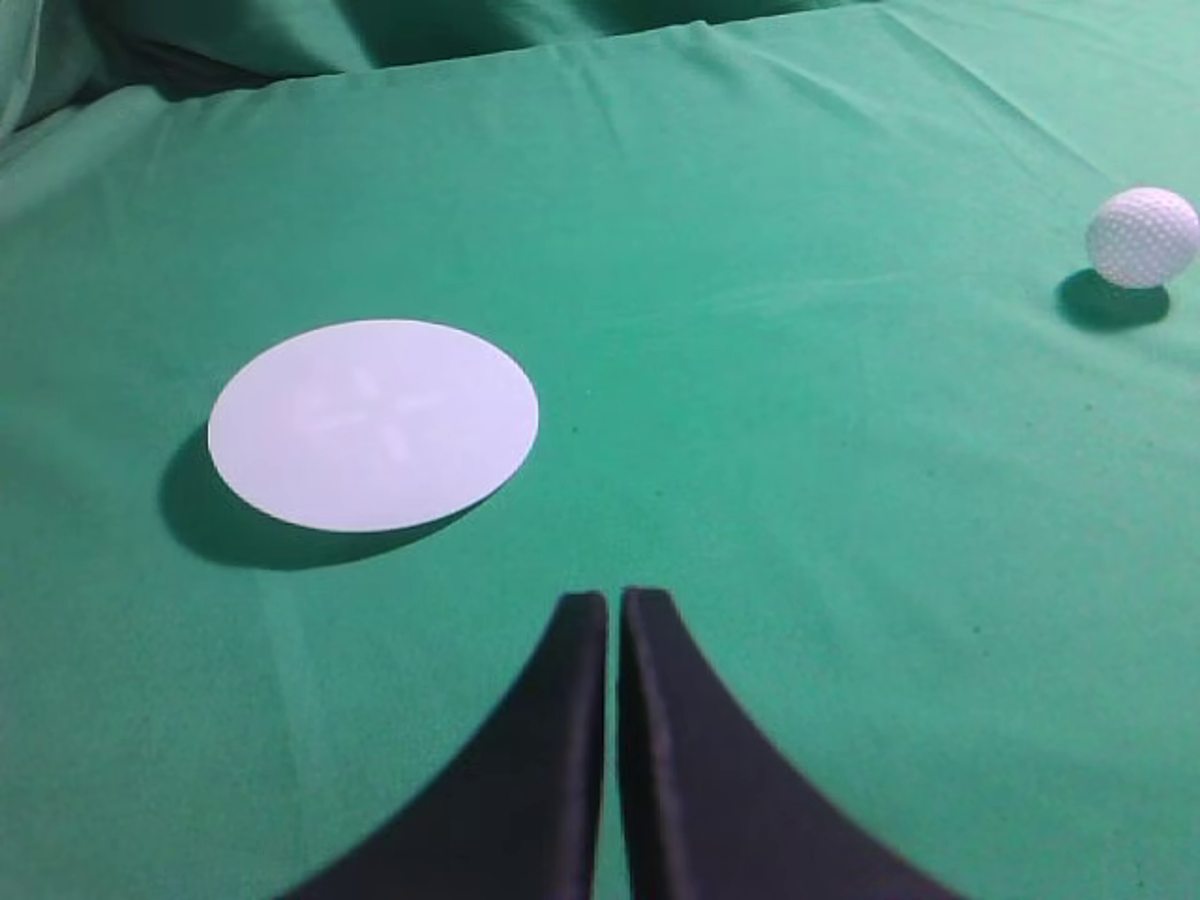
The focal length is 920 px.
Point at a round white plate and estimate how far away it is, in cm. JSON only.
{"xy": [385, 422], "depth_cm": 34.1}
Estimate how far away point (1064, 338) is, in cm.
36.1
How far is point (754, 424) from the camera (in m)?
0.336
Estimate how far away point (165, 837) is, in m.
0.231
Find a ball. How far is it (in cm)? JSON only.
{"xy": [1144, 235], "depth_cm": 35.9}
